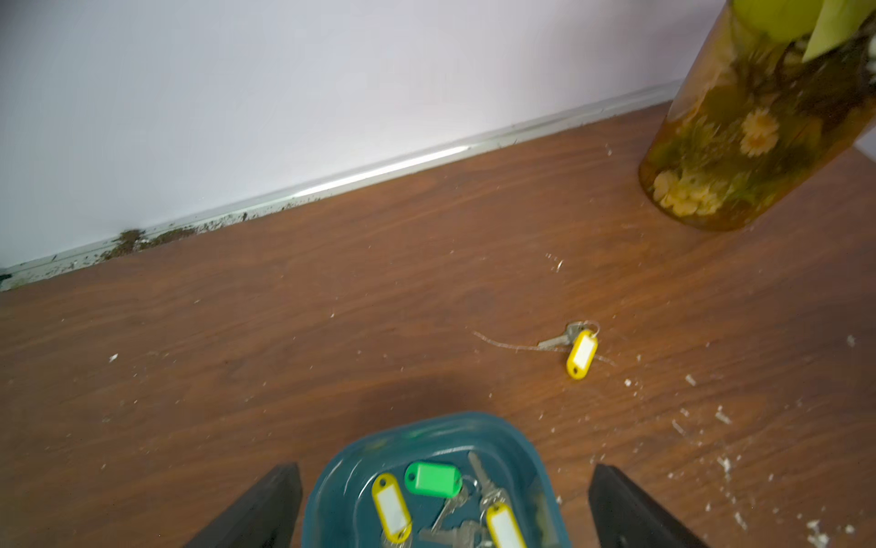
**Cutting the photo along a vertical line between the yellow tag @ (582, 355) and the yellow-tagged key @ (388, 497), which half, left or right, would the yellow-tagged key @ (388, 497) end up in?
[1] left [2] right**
1

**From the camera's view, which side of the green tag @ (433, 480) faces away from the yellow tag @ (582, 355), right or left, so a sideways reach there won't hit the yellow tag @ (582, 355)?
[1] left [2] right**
1

